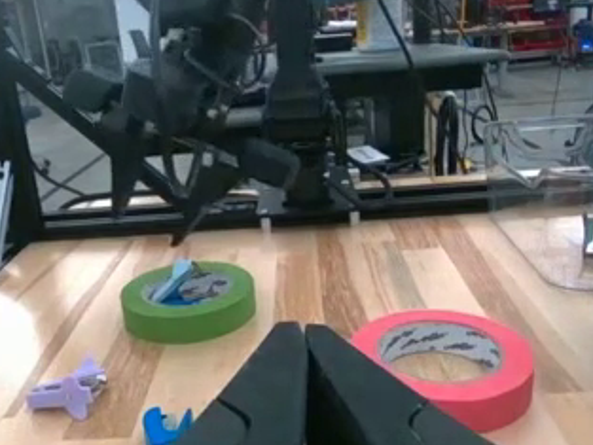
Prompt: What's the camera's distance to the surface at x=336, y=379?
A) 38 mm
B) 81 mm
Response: B

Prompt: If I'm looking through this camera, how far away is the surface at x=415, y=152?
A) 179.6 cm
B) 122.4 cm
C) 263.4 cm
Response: B

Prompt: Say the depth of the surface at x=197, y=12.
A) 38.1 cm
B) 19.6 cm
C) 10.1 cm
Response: A

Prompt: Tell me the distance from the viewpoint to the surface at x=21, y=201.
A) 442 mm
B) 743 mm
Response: B

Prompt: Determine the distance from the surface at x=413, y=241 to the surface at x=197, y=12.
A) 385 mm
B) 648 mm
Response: A

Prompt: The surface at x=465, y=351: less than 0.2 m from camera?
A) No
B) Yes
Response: A

